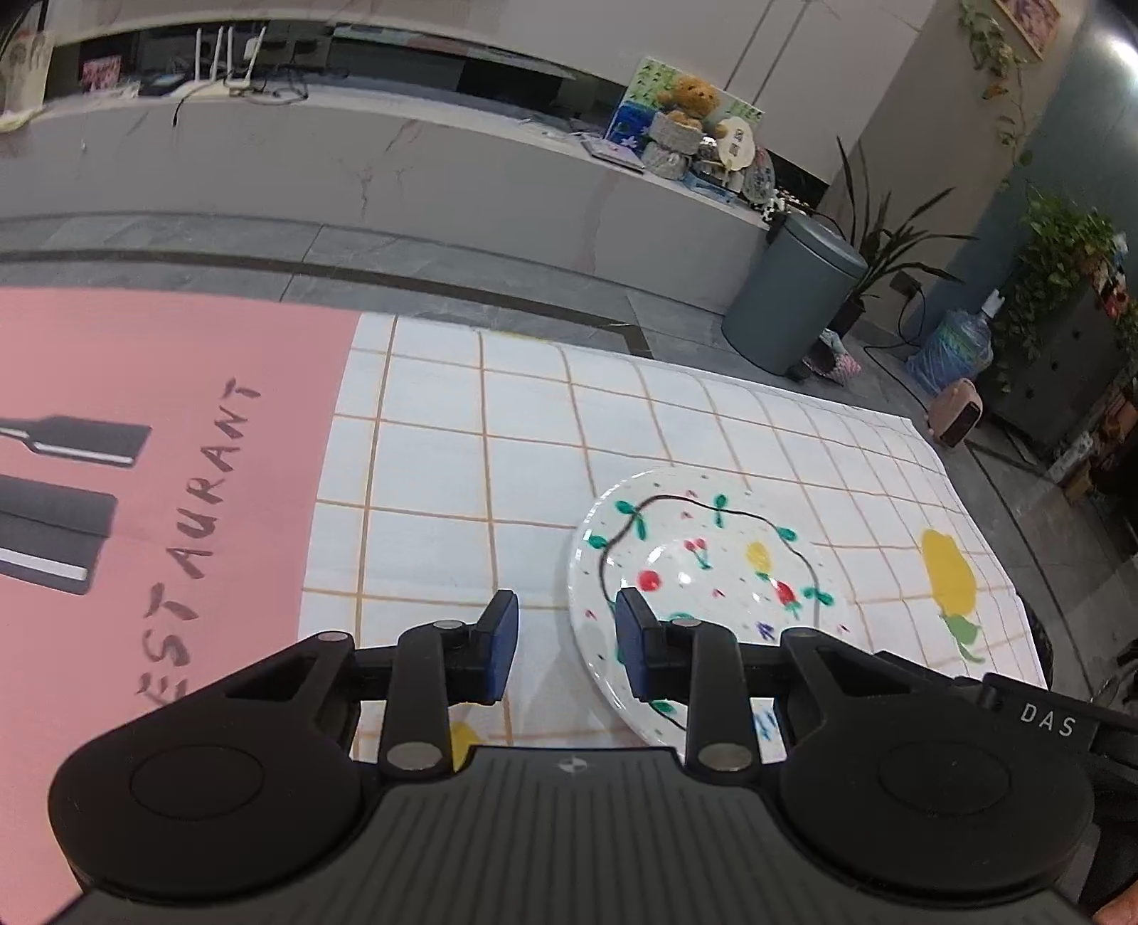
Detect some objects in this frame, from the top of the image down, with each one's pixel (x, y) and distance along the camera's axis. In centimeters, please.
brown teddy bear: [691, 99], 108.7 cm
green potted plant: [885, 250], 131.2 cm
gray trash can: [804, 277], 113.1 cm
white patterned plate: [692, 544], 23.1 cm

